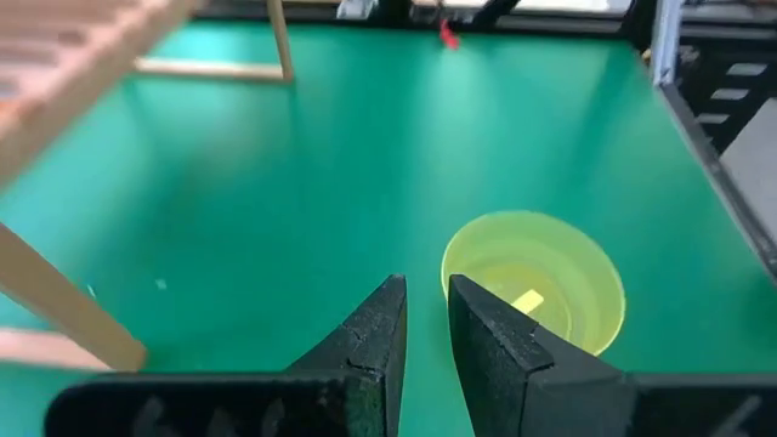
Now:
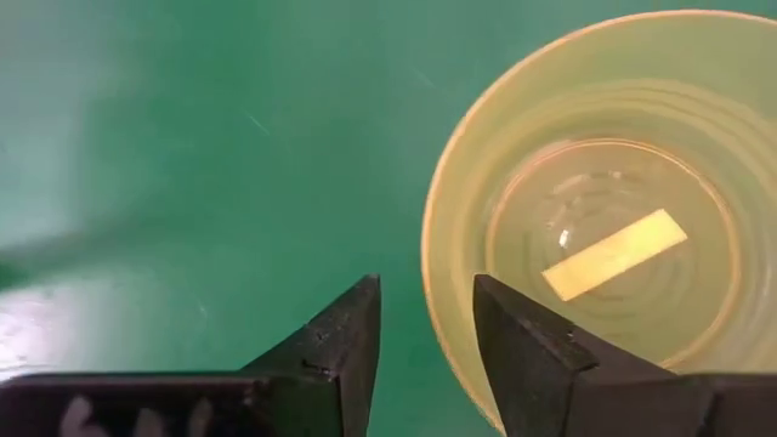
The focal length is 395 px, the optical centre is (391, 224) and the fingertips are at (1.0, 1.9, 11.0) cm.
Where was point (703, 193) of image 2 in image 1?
[549, 284]
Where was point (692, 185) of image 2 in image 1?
[544, 280]
